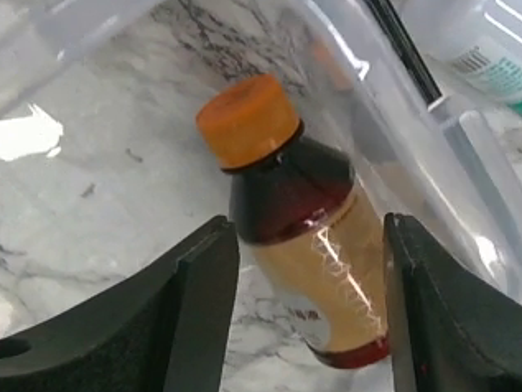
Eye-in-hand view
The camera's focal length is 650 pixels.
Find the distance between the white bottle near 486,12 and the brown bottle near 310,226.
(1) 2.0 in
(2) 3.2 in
2
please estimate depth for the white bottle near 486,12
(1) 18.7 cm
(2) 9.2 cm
1
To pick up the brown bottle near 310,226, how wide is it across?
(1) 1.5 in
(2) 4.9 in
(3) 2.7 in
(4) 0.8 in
1
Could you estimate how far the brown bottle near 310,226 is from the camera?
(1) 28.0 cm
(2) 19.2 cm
2
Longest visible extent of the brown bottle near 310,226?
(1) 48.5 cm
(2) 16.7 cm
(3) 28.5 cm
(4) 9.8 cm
4
